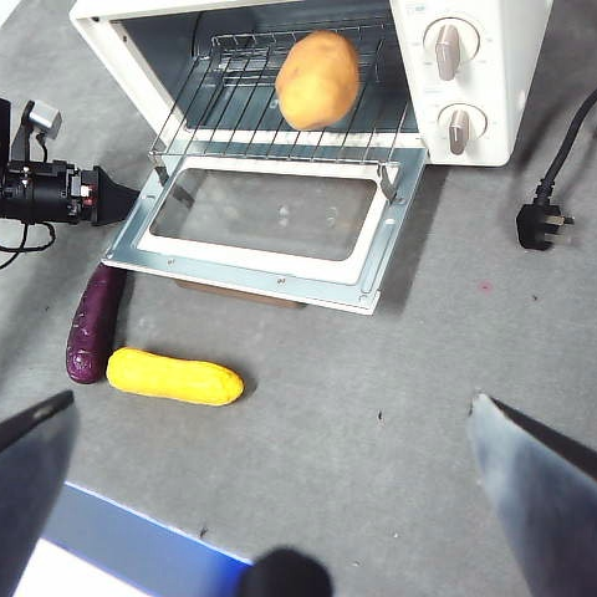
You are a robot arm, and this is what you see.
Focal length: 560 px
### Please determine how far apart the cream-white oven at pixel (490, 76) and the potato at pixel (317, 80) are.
The distance is about 0.126 m.

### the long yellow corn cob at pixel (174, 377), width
Somewhere near 0.034 m.

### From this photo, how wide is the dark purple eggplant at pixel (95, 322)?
About 0.046 m, judging by the image.

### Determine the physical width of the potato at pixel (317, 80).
Around 0.069 m across.

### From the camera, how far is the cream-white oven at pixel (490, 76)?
0.391 m or so.

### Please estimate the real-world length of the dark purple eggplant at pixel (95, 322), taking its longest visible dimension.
Looks like 0.124 m.

